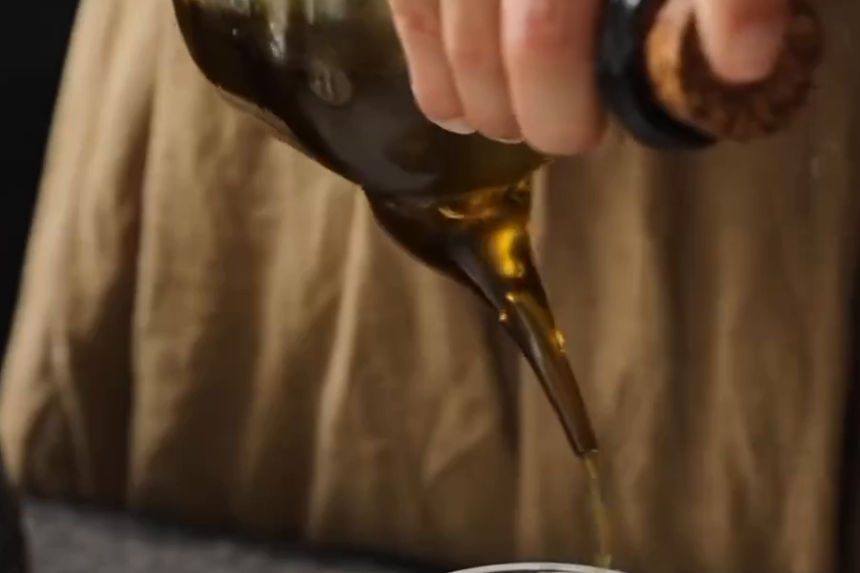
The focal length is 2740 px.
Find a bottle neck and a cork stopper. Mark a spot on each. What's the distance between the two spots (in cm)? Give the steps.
Bottle neck: pixel (631, 53), depth ≈ 56.6 cm
Cork stopper: pixel (719, 95), depth ≈ 56.2 cm
Gap in the image plane ≈ 2.0 cm
Depth gap = 56.6 - 56.2 = 0.4 cm
Straight-line distance = √(gap in the image plane² + depth gap²) = √(2.0² + 0.4²) = 2.0 cm
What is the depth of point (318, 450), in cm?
90.4
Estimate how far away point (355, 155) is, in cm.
64.9
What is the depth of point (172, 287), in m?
0.895
